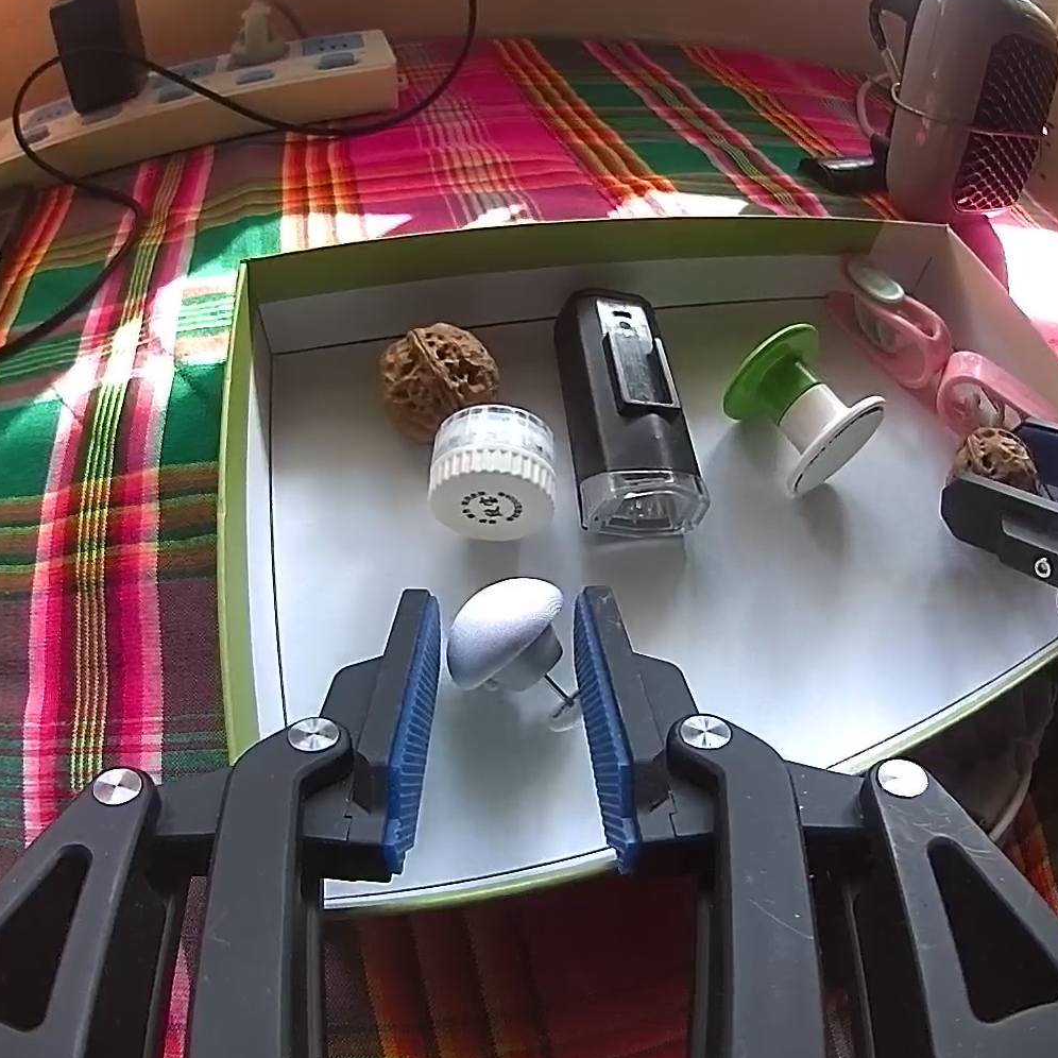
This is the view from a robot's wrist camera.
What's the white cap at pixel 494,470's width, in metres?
0.025 m
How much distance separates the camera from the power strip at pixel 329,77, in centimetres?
27.2 cm
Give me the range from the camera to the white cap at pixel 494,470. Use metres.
0.129 m
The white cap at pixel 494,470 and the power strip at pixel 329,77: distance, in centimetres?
24.4 cm
